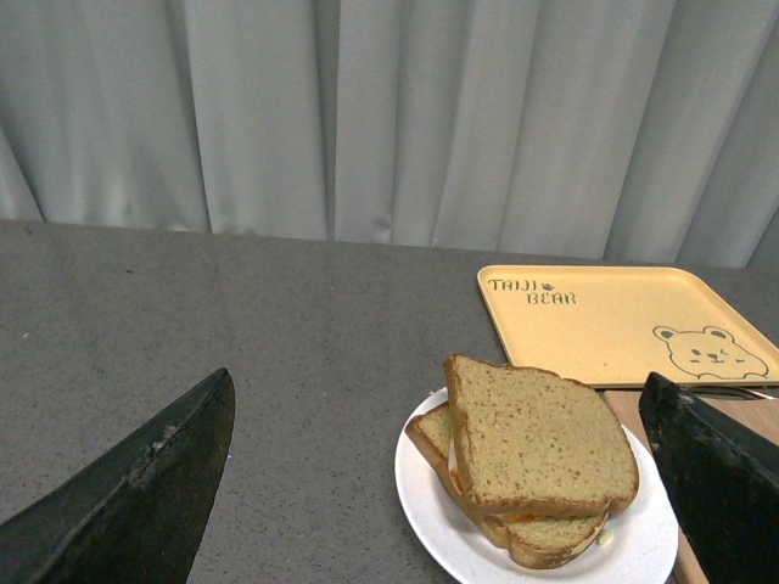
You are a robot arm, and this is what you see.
Query: Where does the top slice lie, in cm, relative to the point between the gripper's closed fingertips? Use camera axes x right, y down, z forward.
Result: (9.7, 8.7, 23.8)
